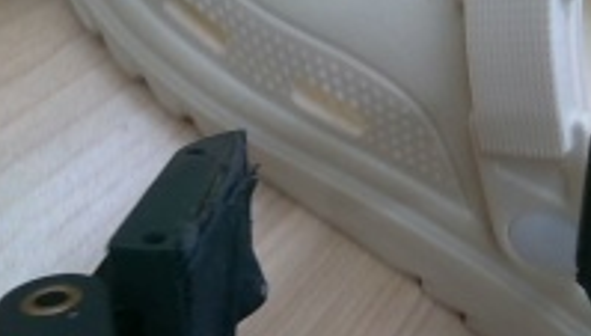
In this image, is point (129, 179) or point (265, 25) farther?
point (129, 179)

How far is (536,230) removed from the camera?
0.13 m

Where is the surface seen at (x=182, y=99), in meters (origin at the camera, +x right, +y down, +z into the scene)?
(-0.028, -0.017, 0.165)

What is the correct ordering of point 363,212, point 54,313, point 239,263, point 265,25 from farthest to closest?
point 363,212 > point 265,25 > point 239,263 > point 54,313

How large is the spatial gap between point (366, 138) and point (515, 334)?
0.07m

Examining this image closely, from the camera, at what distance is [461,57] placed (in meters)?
0.12

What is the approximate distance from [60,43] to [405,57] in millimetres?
98

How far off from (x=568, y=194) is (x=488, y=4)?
36mm

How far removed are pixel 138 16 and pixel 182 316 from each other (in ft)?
0.34

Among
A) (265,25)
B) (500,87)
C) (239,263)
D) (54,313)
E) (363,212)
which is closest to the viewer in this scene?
(54,313)

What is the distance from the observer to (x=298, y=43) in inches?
5.45

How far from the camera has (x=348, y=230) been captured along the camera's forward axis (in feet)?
0.56

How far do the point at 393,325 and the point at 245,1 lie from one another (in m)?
0.09

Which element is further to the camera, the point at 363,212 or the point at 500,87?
the point at 363,212

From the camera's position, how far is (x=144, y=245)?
74 millimetres

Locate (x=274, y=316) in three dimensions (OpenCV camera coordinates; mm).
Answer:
(-5, 38, 165)

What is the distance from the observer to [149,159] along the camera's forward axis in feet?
0.56

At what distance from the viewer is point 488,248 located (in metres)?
0.14

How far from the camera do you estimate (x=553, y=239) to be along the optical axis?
0.13m

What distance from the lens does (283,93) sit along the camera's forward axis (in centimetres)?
14.9

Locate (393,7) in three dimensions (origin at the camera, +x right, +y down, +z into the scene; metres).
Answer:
(0.020, -0.032, 0.127)
